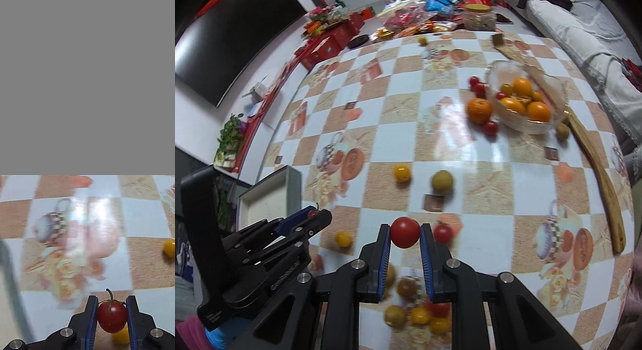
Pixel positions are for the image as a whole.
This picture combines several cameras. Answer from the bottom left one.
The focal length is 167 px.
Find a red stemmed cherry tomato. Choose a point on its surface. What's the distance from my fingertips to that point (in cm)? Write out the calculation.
Where the fingertips would meet: at (112, 301), depth ≈ 13.1 cm
Red stemmed cherry tomato: at (112, 315), depth ≈ 10.7 cm
Ahead = object depth − fingertip depth = 10.7 − 13.1 = -2.4 cm
Right of the fingertips ≈ 0.0 cm
Down from the fingertips ≈ 0.4 cm
Distance = √(ahead² + right² + down²) = √((-2.4)² + 0.0² + 0.4²) = 2.4 cm
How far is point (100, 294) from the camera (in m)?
0.172
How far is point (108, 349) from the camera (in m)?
0.150
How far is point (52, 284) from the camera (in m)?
0.169
